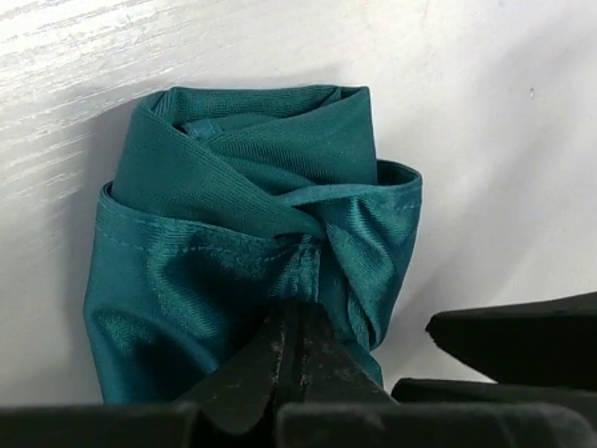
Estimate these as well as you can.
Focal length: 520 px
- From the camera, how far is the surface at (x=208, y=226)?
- Approximately 0.117 m
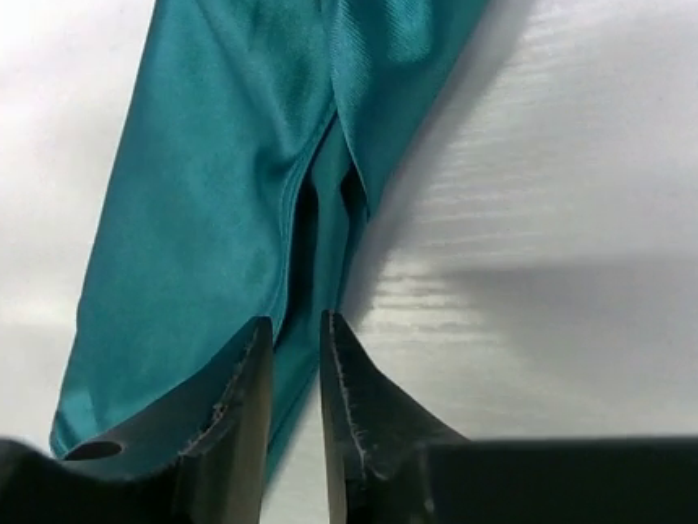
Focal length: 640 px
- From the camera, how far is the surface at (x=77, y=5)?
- Approximately 0.200 m
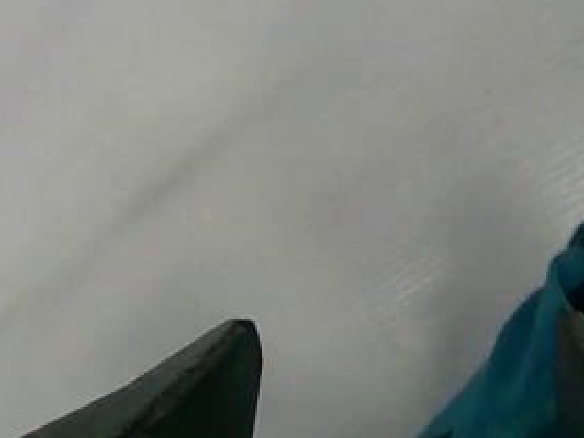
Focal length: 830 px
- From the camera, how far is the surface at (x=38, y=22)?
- Approximately 0.408 m
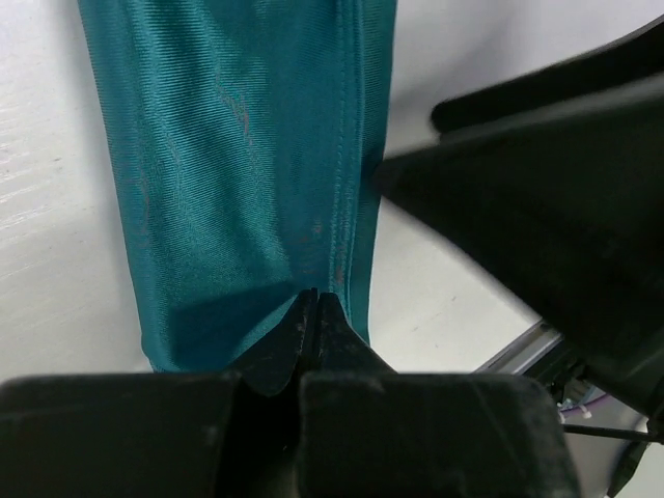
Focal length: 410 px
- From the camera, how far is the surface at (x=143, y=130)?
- Approximately 0.110 m
